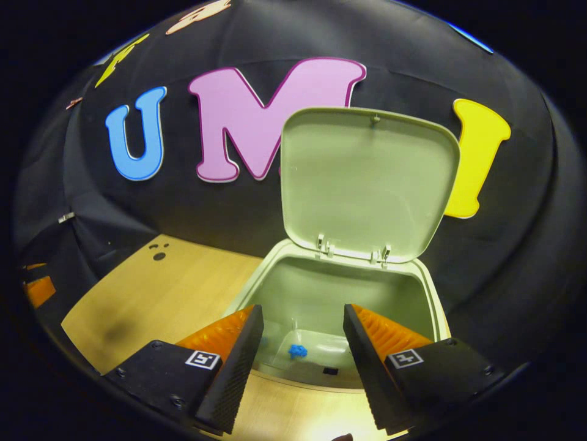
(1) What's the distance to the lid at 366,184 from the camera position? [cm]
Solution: About 19.3cm.
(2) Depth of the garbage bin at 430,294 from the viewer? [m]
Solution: The garbage bin at 430,294 sits about 0.160m away.
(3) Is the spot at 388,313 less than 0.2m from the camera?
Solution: No.
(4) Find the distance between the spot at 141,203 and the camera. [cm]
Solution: Depth: 55.5cm.
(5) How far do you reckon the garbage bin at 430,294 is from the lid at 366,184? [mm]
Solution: approx 157mm
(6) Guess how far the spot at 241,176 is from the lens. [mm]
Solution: The depth is 396mm.
